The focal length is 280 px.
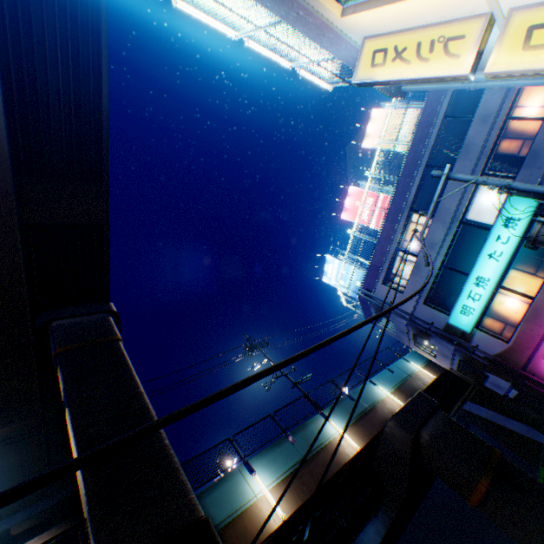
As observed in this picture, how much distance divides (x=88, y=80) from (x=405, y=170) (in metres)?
19.0

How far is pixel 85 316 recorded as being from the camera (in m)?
17.8

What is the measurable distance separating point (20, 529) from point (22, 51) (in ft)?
96.9

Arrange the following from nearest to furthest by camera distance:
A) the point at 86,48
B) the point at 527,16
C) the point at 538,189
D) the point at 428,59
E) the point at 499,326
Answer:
the point at 527,16, the point at 428,59, the point at 538,189, the point at 86,48, the point at 499,326

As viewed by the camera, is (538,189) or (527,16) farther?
(538,189)

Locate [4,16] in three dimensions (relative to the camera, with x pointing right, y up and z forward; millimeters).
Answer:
(-11521, 11005, 11950)

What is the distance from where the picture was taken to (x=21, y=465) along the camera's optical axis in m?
18.7

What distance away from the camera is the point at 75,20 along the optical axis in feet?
44.0

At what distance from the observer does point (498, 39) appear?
461 centimetres

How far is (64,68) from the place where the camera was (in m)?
13.8

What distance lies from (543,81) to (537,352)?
45.3 ft

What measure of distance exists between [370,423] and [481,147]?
1621 centimetres

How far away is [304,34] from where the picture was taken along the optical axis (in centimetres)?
682

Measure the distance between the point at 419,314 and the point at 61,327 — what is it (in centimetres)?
2218

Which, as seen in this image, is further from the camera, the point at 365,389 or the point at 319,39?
the point at 365,389

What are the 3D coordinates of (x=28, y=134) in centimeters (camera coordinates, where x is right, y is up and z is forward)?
(-1214, 688, 1385)

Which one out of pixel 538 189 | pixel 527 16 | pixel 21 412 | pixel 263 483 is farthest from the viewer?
pixel 21 412

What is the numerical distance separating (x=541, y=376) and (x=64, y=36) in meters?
29.0

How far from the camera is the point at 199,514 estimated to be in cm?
946

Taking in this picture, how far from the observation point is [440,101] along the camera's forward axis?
16198 mm

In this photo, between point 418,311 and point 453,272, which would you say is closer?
point 453,272

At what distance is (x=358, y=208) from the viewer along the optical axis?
74.6 feet

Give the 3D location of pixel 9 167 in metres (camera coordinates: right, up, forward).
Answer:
(-11.99, 4.77, 12.74)
